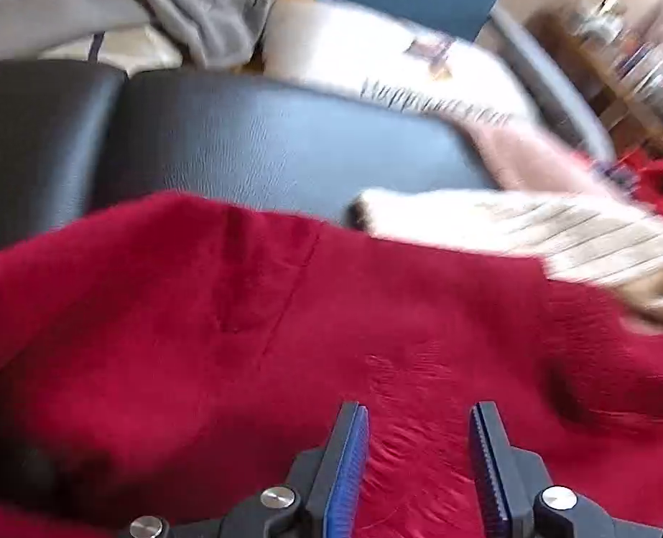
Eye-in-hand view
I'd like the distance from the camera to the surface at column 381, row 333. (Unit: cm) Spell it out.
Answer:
Seventeen centimetres
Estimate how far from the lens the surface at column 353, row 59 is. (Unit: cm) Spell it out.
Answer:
Fifty-six centimetres
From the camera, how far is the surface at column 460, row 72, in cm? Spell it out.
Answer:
Sixty-four centimetres
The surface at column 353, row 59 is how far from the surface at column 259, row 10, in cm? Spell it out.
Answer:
Eighteen centimetres
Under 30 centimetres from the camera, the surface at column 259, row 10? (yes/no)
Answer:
No
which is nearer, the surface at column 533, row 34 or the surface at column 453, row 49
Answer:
The surface at column 453, row 49
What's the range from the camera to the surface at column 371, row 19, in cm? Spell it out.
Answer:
Sixty-four centimetres
